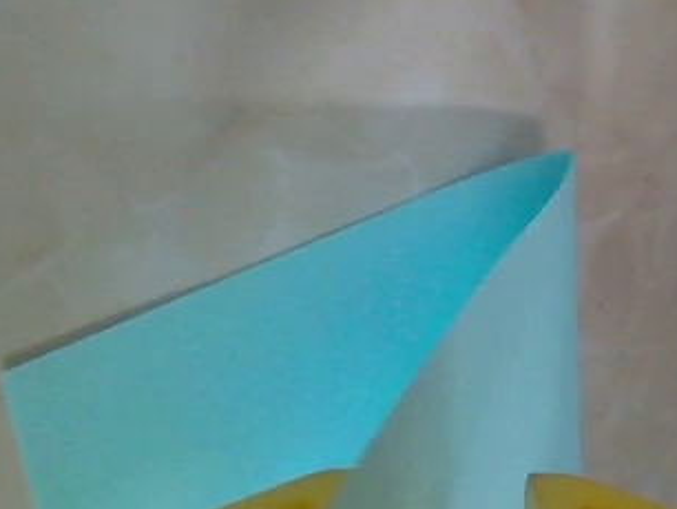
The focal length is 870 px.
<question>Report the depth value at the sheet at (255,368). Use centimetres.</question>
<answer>The sheet at (255,368) sits about 11.7 centimetres away.</answer>
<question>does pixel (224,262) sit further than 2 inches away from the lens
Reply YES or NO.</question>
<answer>YES</answer>
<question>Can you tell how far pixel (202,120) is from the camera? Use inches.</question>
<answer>Estimated at 4.1 inches.</answer>
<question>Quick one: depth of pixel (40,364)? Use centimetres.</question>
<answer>The camera is 9.7 centimetres from pixel (40,364).</answer>
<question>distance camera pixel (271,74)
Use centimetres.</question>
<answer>Depth: 11.0 centimetres.</answer>
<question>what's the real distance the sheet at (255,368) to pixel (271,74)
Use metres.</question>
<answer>My estimate is 0.038 metres.</answer>
